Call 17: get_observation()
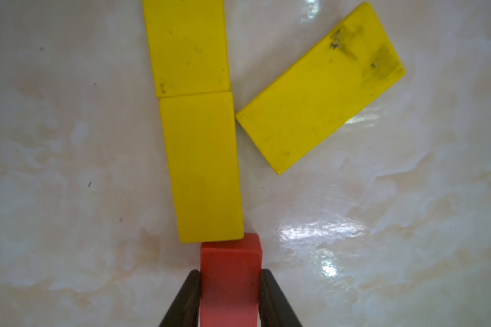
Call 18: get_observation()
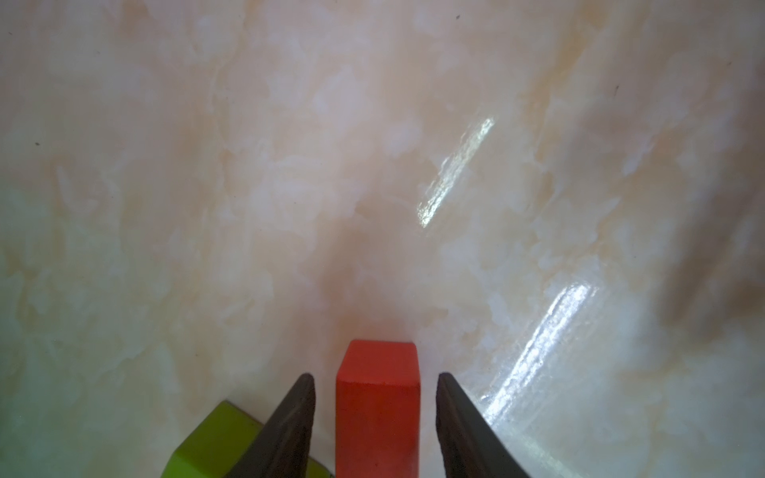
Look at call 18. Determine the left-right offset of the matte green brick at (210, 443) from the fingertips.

About 0.067 metres left.

